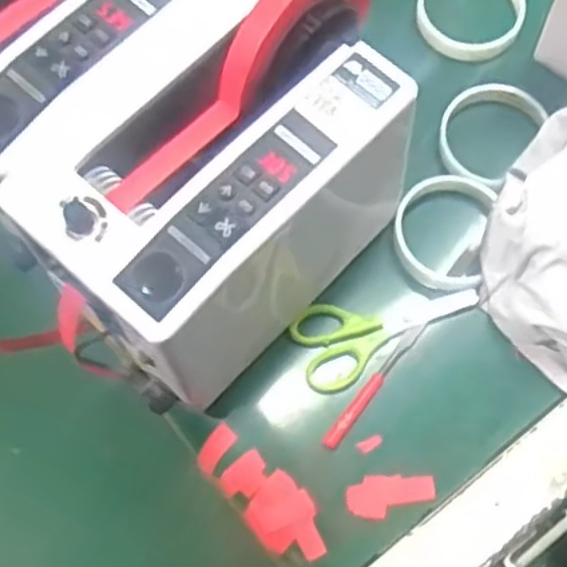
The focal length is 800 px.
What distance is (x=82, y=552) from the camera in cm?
135.0

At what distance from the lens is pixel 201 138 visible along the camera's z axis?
473 mm

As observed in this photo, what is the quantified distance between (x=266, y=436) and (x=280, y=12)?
0.260 metres

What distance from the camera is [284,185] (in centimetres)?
43.6

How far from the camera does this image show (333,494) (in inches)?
20.18

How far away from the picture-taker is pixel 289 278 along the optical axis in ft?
1.872

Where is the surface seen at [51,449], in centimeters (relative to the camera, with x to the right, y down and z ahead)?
(-39.8, 28.9, 139.4)

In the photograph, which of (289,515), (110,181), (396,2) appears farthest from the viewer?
(396,2)

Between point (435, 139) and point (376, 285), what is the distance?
0.423 feet

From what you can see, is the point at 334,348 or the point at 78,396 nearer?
the point at 334,348

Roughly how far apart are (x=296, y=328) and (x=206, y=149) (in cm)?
14.5

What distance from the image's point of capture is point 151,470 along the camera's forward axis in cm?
138.8

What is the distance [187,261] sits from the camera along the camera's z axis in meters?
0.423

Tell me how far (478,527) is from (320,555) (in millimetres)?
103

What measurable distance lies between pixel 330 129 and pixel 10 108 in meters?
0.177

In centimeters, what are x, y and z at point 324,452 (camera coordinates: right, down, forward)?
(2.7, 11.2, 52.2)

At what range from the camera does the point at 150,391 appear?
1.658ft

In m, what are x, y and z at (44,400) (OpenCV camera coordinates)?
(-0.408, 0.204, 1.401)

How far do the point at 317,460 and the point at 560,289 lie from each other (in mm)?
194

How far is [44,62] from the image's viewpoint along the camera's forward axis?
0.469 metres

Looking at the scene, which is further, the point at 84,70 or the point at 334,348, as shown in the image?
the point at 334,348

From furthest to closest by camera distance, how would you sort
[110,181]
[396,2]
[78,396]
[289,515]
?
[78,396] > [396,2] > [289,515] > [110,181]

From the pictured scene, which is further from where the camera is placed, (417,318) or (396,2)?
(396,2)
